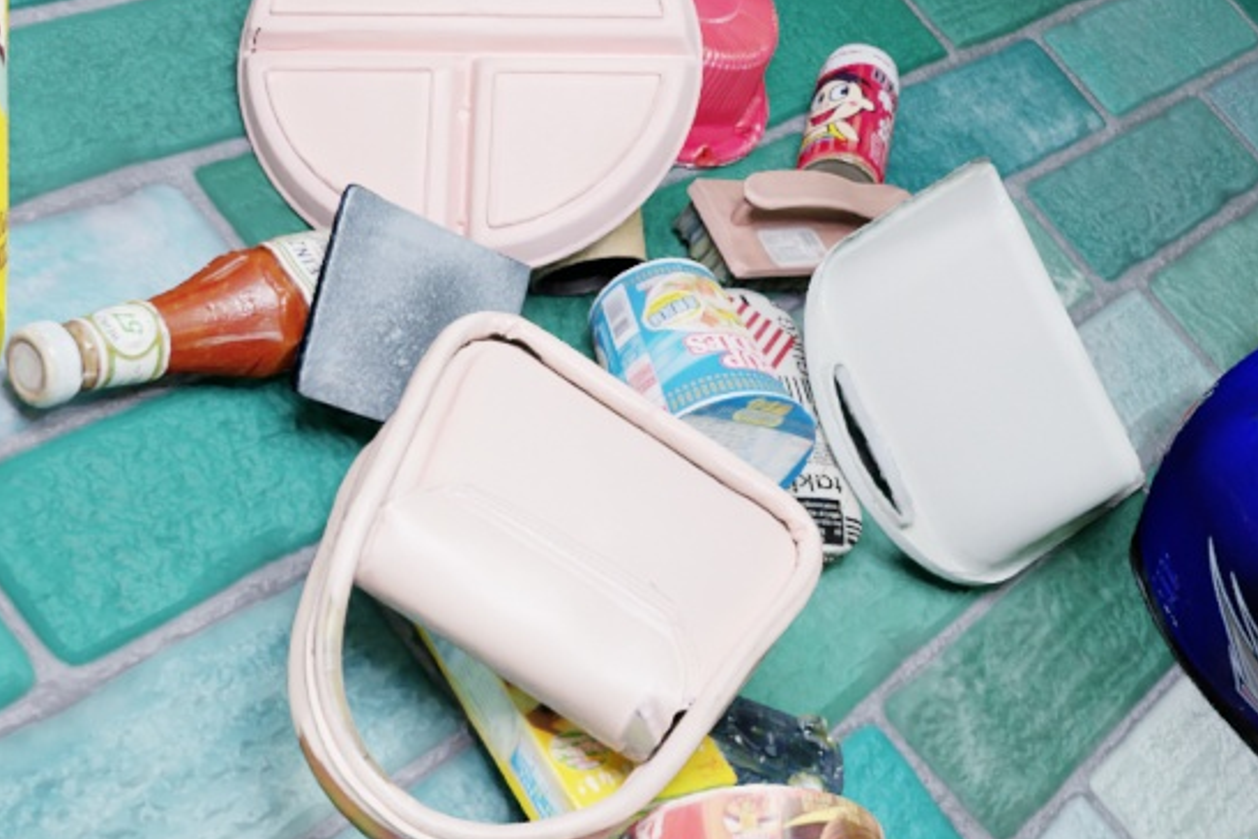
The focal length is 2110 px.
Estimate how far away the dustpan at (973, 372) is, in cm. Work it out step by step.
Edges: (871, 223), (1038, 561)
Real span parallel to the image plane ≈ 21.1 cm
Apparent span = √((1038 - 871)² + (561 - 223)²) = 377 px
Distance from the camera = focal length × real span / apparent span = 2110 × 21.1 / 377 = 118.1 cm
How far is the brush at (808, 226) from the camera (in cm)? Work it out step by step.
Edges: (693, 210), (909, 196)
Real span parallel to the image plane ≈ 12.3 cm
Apparent span = √((909 - 693)² + (210 - 196)²) = 216 px
Distance from the camera = focal length × real span / apparent span = 2110 × 12.3 / 216 = 120.2 cm
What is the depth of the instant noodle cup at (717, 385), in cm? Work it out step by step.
Edges: (594, 299), (817, 444)
Real span parallel to the image plane ≈ 13.2 cm
Apparent span = √((817 - 594)² + (444 - 299)²) = 266 px
Distance from the camera = focal length × real span / apparent span = 2110 × 13.2 / 266 = 104.7 cm
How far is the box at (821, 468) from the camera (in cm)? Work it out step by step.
Edges: (747, 287), (843, 556)
Real span parallel to the image plane ≈ 14.9 cm
Apparent span = √((843 - 747)² + (556 - 287)²) = 286 px
Distance from the camera = focal length × real span / apparent span = 2110 × 14.9 / 286 = 109.9 cm
